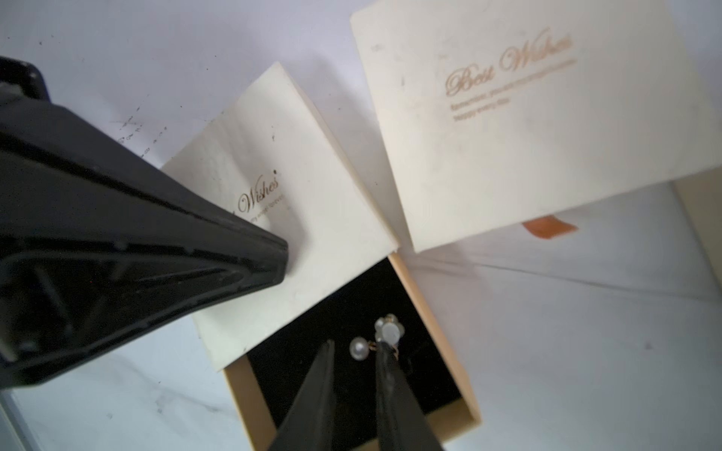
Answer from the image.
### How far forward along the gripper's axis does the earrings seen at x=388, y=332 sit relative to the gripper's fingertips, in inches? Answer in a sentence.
The gripper's remaining advance to be level with the earrings seen at x=388, y=332 is 0.3 in.

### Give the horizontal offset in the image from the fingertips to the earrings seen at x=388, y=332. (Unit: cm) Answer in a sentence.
The left/right displacement of the earrings seen at x=388, y=332 relative to the tool tip is 1.3 cm to the right.

